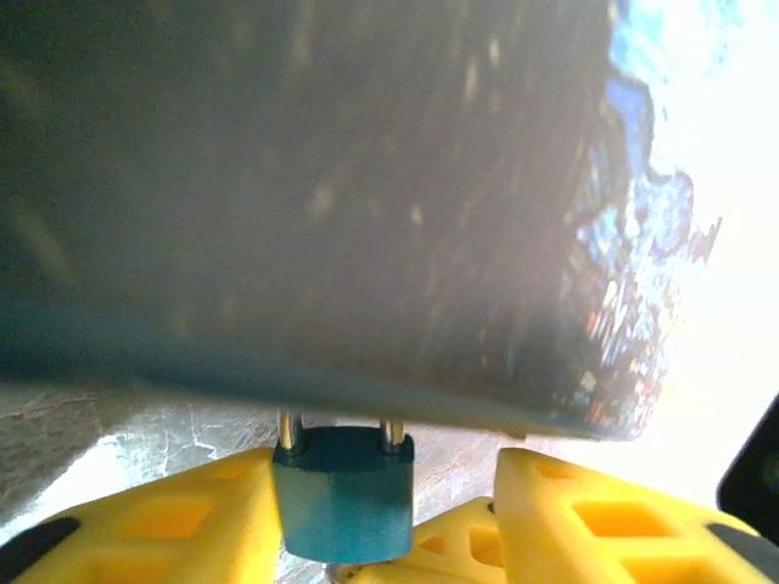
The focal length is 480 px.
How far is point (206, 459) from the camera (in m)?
0.112
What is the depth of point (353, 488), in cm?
8.5
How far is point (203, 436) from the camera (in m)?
0.110
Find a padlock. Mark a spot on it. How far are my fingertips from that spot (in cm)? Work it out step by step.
Where the fingertips would meet: pixel (389, 470), depth ≈ 9.4 cm
Padlock: pixel (345, 477), depth ≈ 8.4 cm
Ahead = object depth - fingertip depth = 8.4 - 9.4 = -1.0 cm
Right of the fingertips ≈ -0.8 cm
Down from the fingertips ≈ -0.2 cm
Distance = sqrt(ahead^2 + right^2 + down^2) = sqrt((-1.0)^2 + (-0.8)^2 + (-0.2)^2) = 1.3 cm
